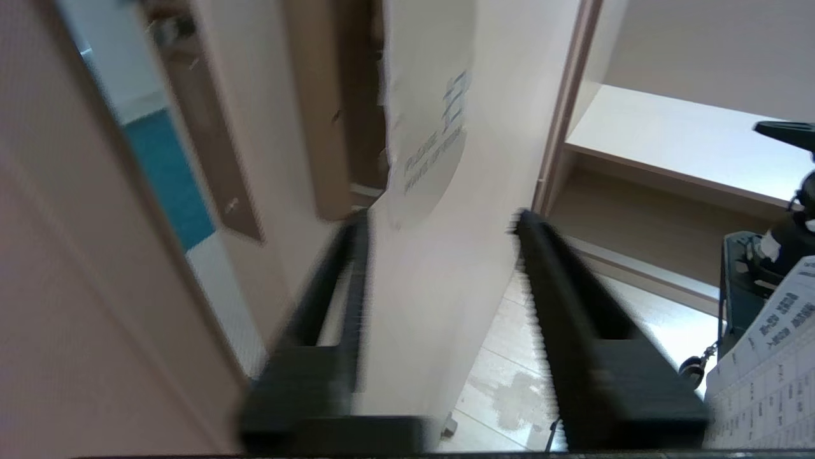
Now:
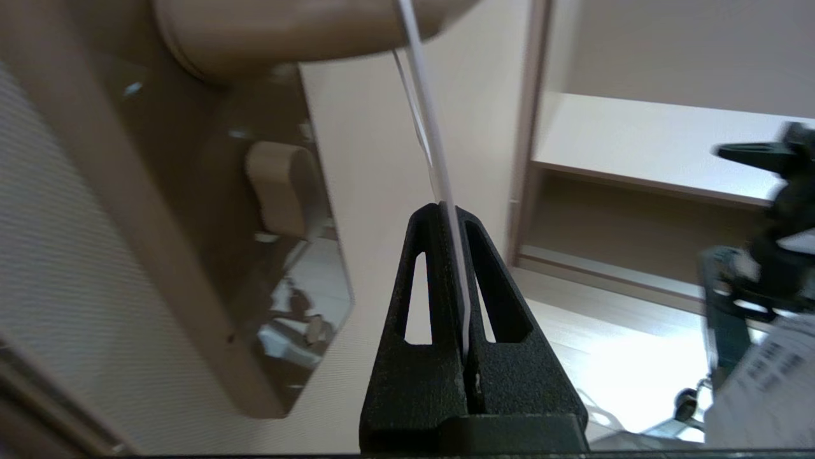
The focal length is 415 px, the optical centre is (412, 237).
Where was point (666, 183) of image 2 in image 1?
[692, 178]
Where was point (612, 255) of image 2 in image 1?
[627, 247]
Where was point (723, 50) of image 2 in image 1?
[767, 54]
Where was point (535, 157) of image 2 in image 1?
[566, 139]
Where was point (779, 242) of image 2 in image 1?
[808, 223]
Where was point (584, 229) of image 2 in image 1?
[602, 219]
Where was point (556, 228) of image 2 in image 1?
[575, 215]
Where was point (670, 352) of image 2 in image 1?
[673, 344]
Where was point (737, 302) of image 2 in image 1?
[756, 281]
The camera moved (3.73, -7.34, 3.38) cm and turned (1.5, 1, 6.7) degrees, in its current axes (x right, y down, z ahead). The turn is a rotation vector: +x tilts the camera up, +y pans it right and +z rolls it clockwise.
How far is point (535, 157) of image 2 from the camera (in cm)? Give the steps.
Same point in image 1: (566, 139)
Lens distortion: small
Corrected for the turn = (566, 139) rotated by (-1.5, -1, -6.7) degrees = (545, 134)
Shift in y = 134 - 157 = -23 px
Pixels from centre = 134 - 237 = -103 px
Depth = (focal length · move down - pixels from centre · move ahead) / shift = (415 · (-7.34) - (-103) · 3.38) / (-23) = (-3046.1 - (-348.14)) / (-23) = -2697.96 / (-23) = 117.3 cm
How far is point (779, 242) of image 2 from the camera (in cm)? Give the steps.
Same point in image 1: (808, 223)
Lens distortion: small
Corrected for the turn = (808, 223) rotated by (-1.5, -1, -6.7) degrees = (790, 189)
Shift in y = 189 - 242 = -53 px
Pixels from centre = 189 - 237 = -48 px
Depth = (focal length · move down - pixels from centre · move ahead) / shift = (415 · (-7.34) - (-48) · 3.38) / (-53) = (-3046.1 - (-162.24)) / (-53) = -2883.86 / (-53) = 54.4 cm
